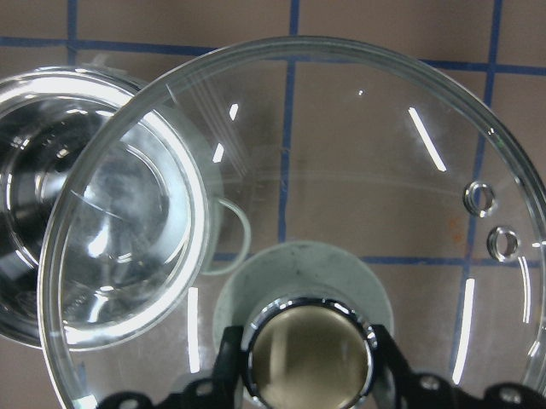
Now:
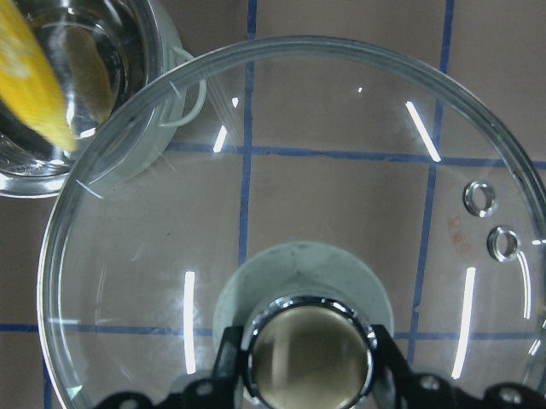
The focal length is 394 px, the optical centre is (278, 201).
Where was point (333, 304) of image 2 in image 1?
moved
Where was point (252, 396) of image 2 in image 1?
moved
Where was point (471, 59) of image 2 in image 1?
hidden
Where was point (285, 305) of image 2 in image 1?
moved
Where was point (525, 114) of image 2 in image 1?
out of view
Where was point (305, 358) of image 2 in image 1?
moved
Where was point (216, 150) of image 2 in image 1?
hidden
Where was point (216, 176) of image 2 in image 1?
hidden
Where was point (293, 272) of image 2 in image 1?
moved
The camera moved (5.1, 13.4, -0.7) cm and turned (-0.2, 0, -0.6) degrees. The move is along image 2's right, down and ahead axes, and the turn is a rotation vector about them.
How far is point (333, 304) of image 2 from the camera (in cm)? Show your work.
In image 1: it moved, so can't triangulate
Depth by eye ≈ 13.0 cm
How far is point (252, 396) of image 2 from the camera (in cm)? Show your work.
In image 1: it moved, so can't triangulate
Depth by eye ≈ 13.0 cm
